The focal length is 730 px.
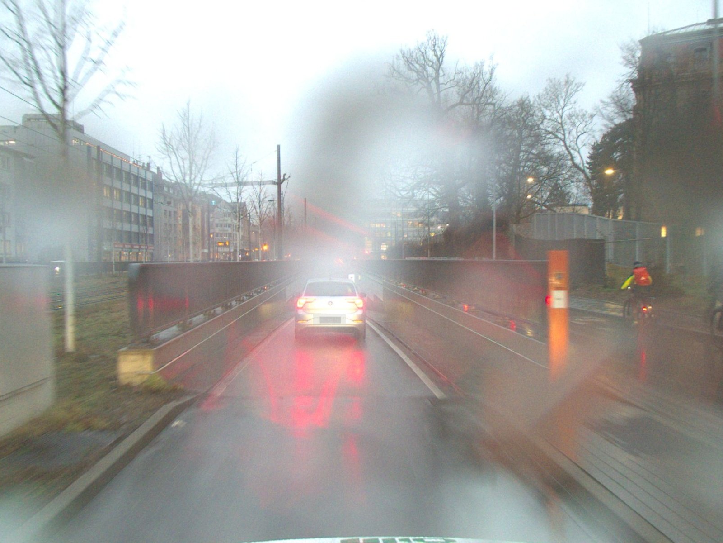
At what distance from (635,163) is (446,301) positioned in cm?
3810

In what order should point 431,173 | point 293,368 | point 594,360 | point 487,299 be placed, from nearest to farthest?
1. point 594,360
2. point 487,299
3. point 293,368
4. point 431,173

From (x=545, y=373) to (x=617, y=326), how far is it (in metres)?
1.29

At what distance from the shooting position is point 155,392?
845 centimetres

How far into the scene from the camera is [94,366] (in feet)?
32.1

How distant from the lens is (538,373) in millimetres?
9534

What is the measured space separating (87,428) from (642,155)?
51.1 meters

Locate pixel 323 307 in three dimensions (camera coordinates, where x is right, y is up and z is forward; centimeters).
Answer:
(-86, -78, 1648)

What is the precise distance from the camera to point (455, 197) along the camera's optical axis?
6842 centimetres

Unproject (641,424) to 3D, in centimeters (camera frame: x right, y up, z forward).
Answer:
(243, -127, 635)

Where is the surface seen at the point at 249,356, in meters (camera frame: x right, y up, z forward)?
(-2.02, -1.46, 13.16)

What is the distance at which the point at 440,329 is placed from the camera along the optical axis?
1824 cm

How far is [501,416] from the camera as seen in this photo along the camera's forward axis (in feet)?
24.6

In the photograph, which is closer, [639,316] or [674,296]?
[639,316]

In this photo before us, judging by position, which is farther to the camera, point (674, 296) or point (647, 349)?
point (674, 296)

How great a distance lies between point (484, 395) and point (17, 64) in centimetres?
775

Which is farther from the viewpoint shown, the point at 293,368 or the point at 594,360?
the point at 293,368

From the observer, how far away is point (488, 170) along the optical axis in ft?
220

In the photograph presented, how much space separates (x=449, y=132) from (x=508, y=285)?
181 feet

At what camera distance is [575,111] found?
58.5 meters

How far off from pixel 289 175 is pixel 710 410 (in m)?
51.6

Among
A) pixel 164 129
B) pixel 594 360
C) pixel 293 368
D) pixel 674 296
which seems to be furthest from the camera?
pixel 674 296

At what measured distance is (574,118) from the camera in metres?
59.4
